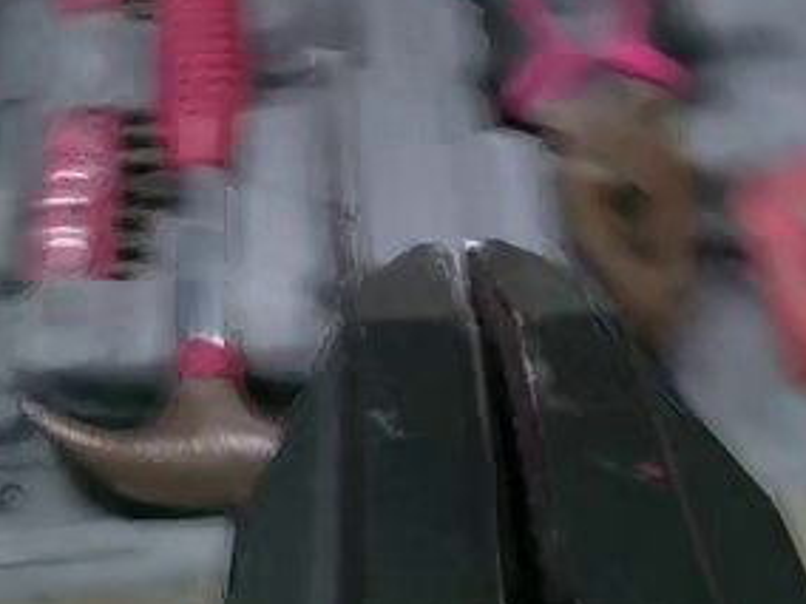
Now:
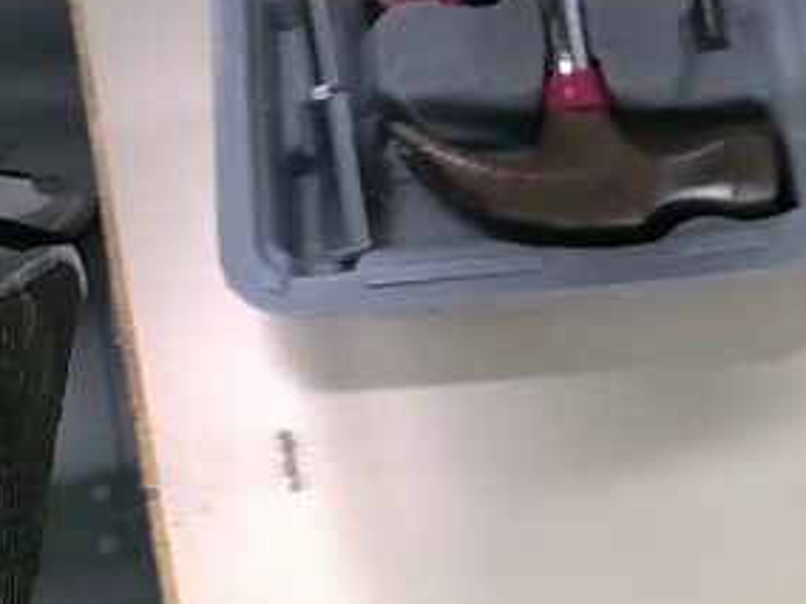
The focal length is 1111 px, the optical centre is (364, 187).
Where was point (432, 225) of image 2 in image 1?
[63, 507]
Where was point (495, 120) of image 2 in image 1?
[130, 394]
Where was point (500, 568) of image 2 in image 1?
out of view
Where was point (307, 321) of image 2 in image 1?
out of view
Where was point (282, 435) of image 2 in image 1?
out of view
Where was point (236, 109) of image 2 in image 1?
out of view
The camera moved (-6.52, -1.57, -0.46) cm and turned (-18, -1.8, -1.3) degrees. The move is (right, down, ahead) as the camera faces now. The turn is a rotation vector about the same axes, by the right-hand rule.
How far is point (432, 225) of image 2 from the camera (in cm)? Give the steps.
Match in image 1: (63, 507)
Lens distortion: small
With the camera's turn undone = (63, 507) rotated by (18, 1.8, 1.3) degrees = (108, 142)
Shift in x = 108 - 432 = -324 px
Pixels from centre = 108 - 364 = -256 px
Depth = (focal length * move right - pixels from centre * move ahead) / shift = (1111 * (-6.52) - (-256) * (-0.46)) / (-324) = (-7243.72 - 117.76) / (-324) = -7361.48 / (-324) = 22.7 cm
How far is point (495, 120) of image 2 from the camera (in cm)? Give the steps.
Match in image 1: (130, 394)
Lens distortion: small
With the camera's turn undone = (130, 394) rotated by (18, 1.8, 1.3) degrees = (168, 37)
Shift in x = 168 - 495 = -327 px
Pixels from centre = 168 - 364 = -196 px
Depth = (focal length * move right - pixels from centre * move ahead) / shift = (1111 * (-6.52) - (-196) * (-0.46)) / (-327) = (-7243.72 - 90.16) / (-327) = -7333.88 / (-327) = 22.4 cm
